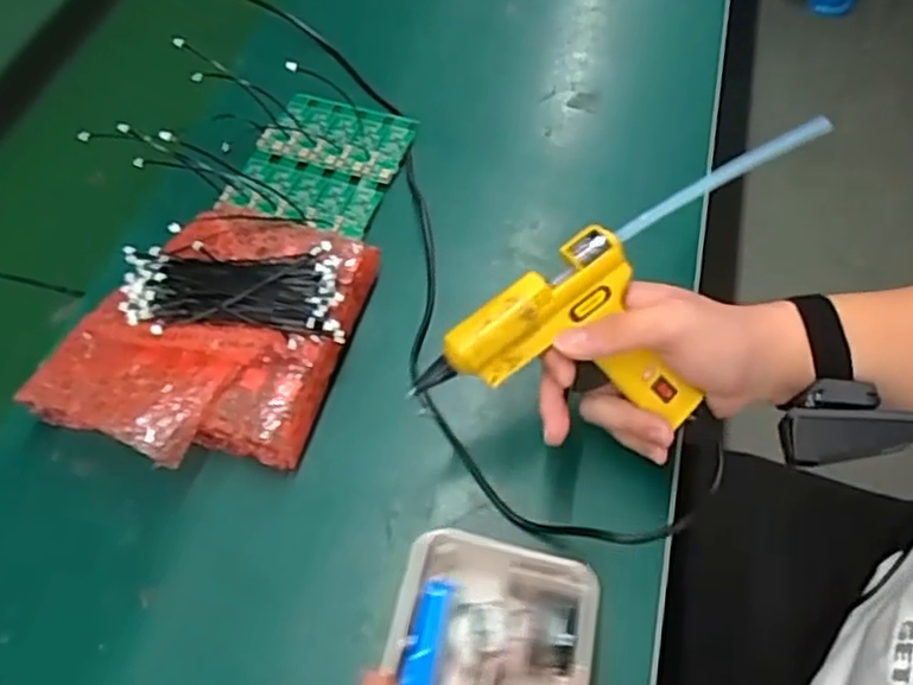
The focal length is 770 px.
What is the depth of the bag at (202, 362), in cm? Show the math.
Edges: (39, 364), (299, 463)
Real span: about 19.2 cm
Span in the image = sqrt((299 - 39)^2 + (463 - 364)^2) = 278 px
Depth = focal length * real span / span in the image = 770 * 19.2 / 278 = 53.2 cm
